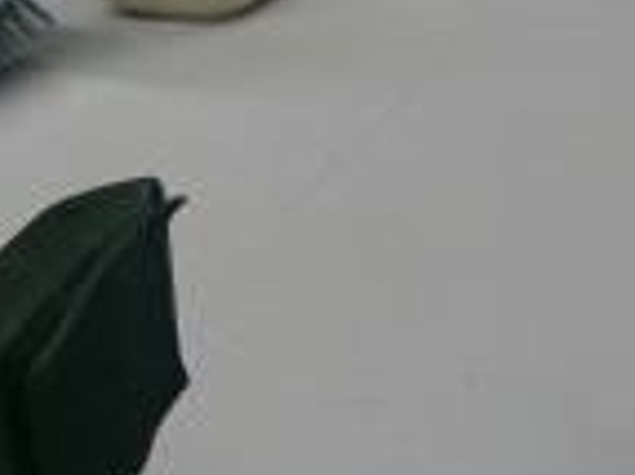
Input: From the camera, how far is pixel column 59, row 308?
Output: approximately 7.8 centimetres
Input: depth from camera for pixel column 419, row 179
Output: approximately 26.6 centimetres
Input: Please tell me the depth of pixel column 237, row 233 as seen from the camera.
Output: approximately 26.2 centimetres
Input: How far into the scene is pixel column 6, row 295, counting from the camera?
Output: approximately 7.8 centimetres
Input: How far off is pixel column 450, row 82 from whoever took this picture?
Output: approximately 31.1 centimetres
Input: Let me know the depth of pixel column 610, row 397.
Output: approximately 18.7 centimetres
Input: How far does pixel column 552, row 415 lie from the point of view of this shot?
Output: approximately 18.7 centimetres
